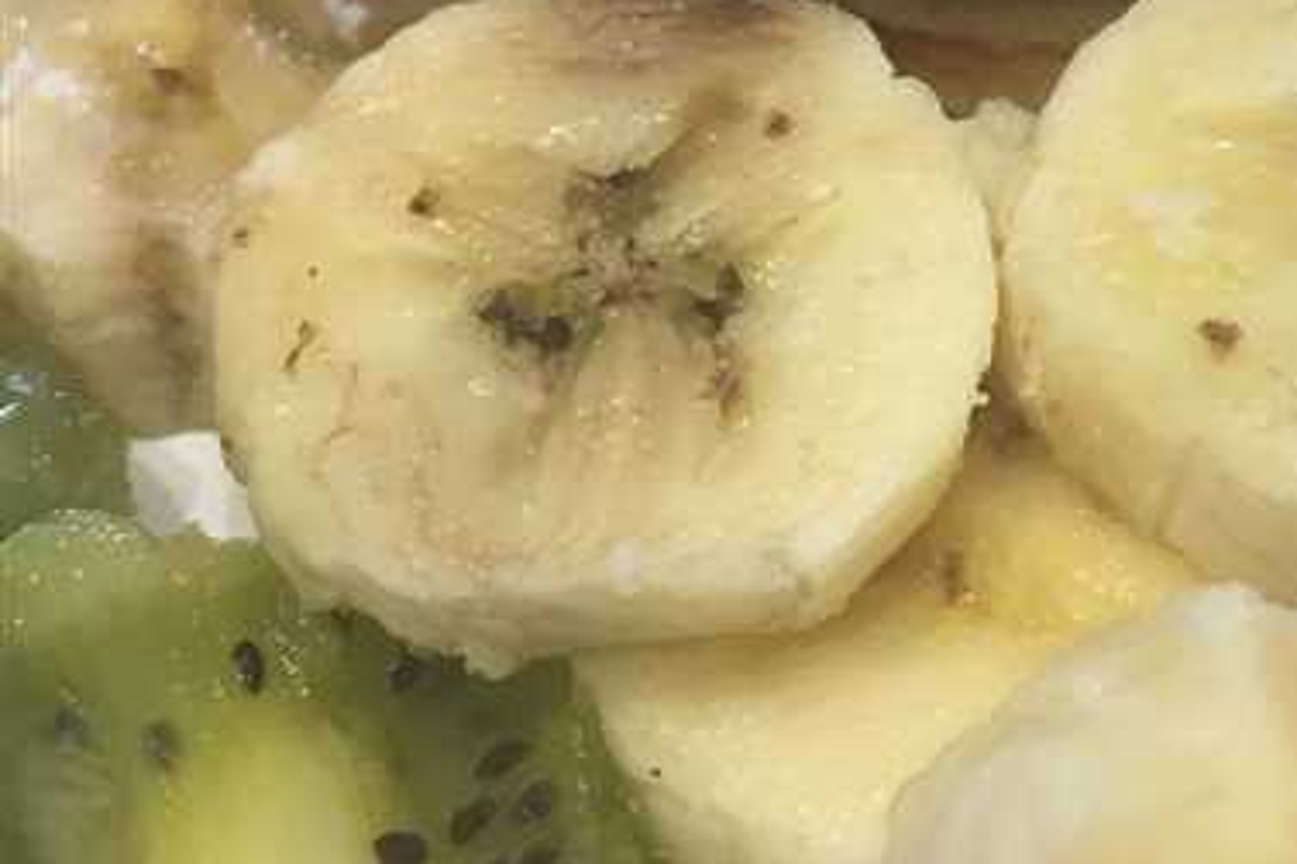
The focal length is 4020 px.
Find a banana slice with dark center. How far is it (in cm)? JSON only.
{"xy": [603, 318], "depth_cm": 16.7}
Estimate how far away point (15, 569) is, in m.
0.16
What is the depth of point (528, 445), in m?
0.16
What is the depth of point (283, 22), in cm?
19.0
